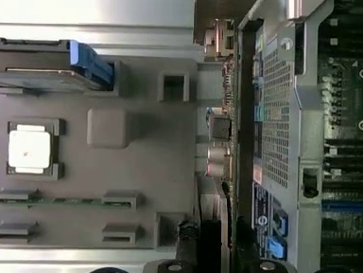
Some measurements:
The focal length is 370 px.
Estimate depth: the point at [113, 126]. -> approximately 10.6 inches
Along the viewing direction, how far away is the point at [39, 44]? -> approximately 10.1 inches
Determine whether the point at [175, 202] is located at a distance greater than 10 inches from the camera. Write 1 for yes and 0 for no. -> 1
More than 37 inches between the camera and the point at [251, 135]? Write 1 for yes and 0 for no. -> 0
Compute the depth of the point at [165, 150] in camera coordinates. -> approximately 16.2 inches
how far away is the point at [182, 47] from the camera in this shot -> approximately 16.2 inches
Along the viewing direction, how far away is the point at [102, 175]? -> approximately 16.2 inches
